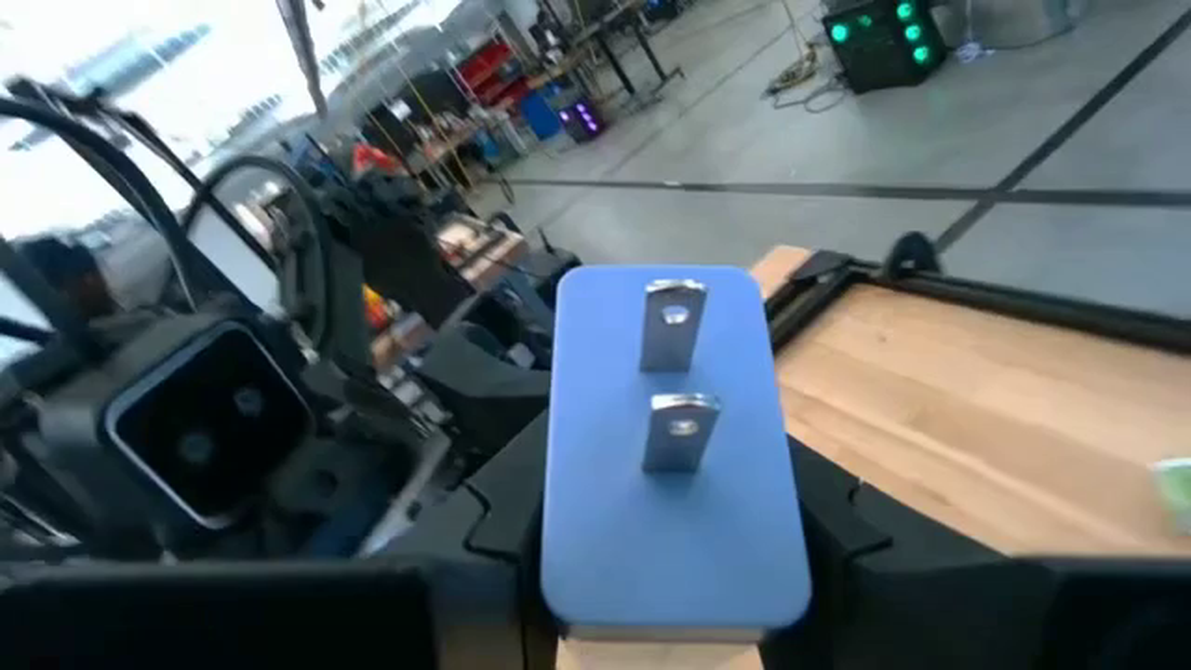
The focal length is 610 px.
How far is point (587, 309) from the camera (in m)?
0.08
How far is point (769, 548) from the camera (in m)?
0.07
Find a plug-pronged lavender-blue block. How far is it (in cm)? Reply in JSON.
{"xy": [670, 468], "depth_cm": 6.9}
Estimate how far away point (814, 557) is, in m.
0.07
